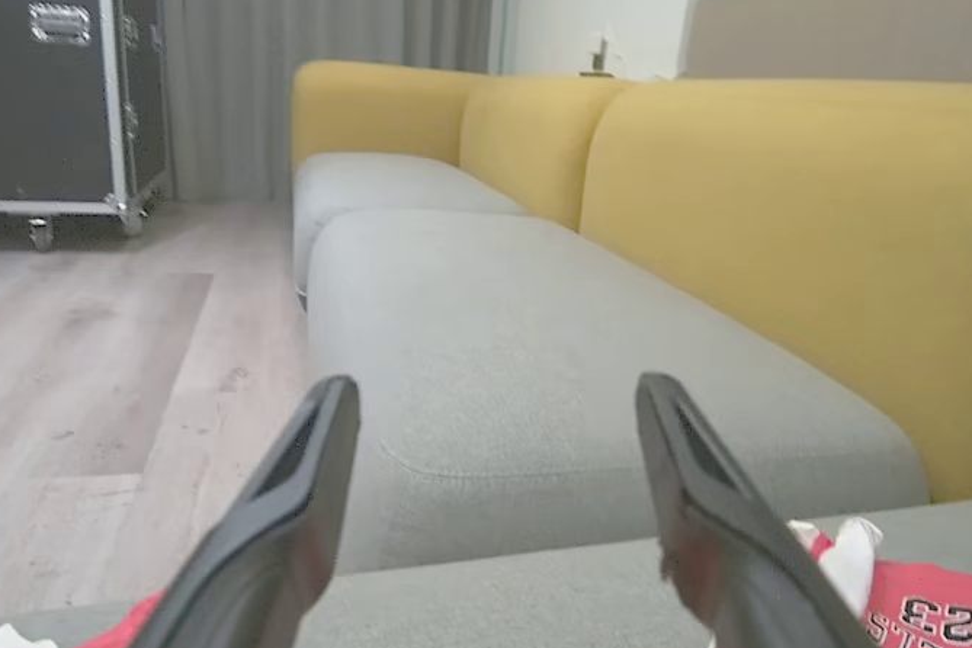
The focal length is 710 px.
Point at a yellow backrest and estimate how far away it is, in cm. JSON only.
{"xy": [948, 234], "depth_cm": 72.4}
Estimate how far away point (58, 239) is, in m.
2.40
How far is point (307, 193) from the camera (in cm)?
191.2
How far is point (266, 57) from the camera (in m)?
3.18
